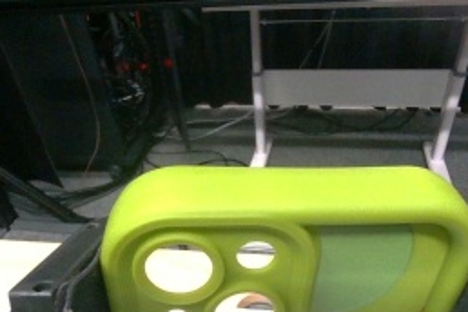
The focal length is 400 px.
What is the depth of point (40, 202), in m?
1.465
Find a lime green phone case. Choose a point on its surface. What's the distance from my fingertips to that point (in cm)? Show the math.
Where the fingertips would meet: pixel (275, 237), depth ≈ 11.2 cm
Lime green phone case: pixel (285, 273), depth ≈ 7.5 cm
Ahead = object depth - fingertip depth = 7.5 - 11.2 = -3.7 cm
Right of the fingertips ≈ -0.1 cm
Down from the fingertips ≈ 0.5 cm
Straight-line distance = √(ahead² + right² + down²) = √((-3.7)² + (-0.1)² + 0.5²) = 3.7 cm
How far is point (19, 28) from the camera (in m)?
1.214
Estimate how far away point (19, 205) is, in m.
1.591
